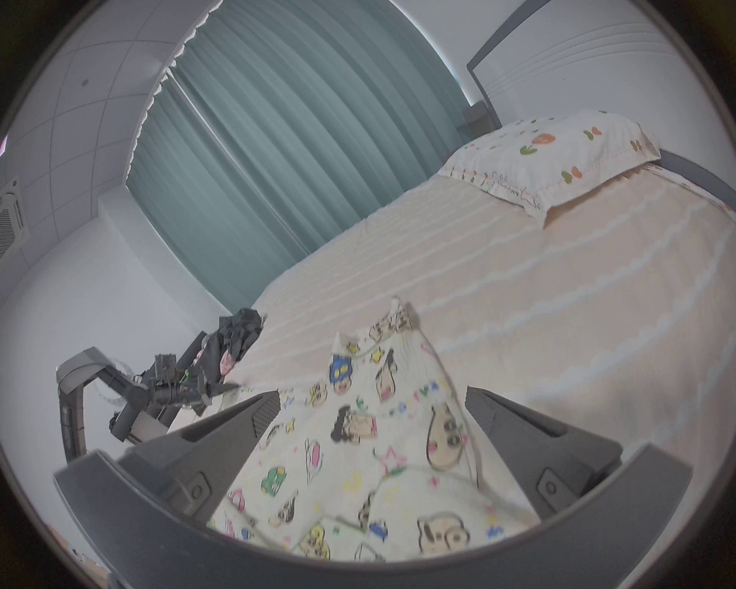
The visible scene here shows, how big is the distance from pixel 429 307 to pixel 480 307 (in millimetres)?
76

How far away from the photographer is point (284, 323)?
61.8 cm

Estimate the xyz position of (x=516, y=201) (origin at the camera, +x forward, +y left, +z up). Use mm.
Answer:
(298, -279, 175)

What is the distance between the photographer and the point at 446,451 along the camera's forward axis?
12.1 centimetres

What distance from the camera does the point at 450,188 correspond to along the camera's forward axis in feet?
2.00

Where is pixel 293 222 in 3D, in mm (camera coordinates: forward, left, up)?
(1535, 620, 602)

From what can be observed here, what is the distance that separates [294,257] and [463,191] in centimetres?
153.1

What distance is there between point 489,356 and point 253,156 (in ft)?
6.12

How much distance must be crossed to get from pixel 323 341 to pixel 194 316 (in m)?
2.59

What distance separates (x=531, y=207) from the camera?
251mm

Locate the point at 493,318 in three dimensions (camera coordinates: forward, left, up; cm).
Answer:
(20.0, -14.1, -2.7)

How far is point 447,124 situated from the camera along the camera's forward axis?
1033 millimetres

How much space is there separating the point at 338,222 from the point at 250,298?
4.640ft

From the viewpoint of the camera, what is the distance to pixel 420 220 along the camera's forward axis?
555 millimetres

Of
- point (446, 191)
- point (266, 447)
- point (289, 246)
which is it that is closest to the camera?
point (266, 447)

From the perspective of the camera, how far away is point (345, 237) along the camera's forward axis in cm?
106.3

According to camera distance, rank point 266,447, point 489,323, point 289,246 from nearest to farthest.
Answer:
point 489,323
point 266,447
point 289,246

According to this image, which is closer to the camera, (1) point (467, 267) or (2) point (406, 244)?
(1) point (467, 267)

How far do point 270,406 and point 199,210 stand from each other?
2324 millimetres

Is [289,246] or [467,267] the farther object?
[289,246]

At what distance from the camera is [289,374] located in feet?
1.21

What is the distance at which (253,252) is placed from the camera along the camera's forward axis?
5.703ft

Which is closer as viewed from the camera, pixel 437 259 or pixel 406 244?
pixel 437 259
